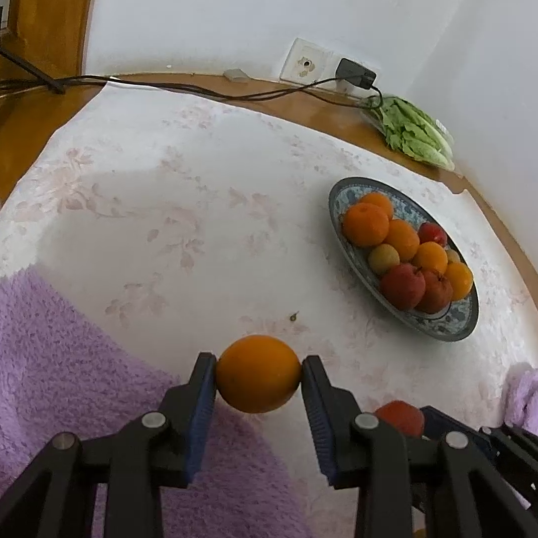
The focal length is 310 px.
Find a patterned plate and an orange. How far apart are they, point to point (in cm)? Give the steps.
Patterned plate: at (456, 322), depth ≈ 21.9 cm
Orange: at (259, 371), depth ≈ 10.4 cm
Difference in the image plane ≈ 16.8 cm
Depth difference = 21.9 - 10.4 = 11.5 cm
Straight-line distance = √(difference in the image plane² + depth difference²) = √(16.8² + 11.5²) = 20.4 cm
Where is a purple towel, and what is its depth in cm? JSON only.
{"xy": [29, 369], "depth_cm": 9.3}
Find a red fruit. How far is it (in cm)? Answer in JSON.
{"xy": [403, 284], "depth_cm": 18.9}
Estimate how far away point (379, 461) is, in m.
0.06
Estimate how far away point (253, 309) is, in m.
0.17
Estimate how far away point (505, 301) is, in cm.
30.8
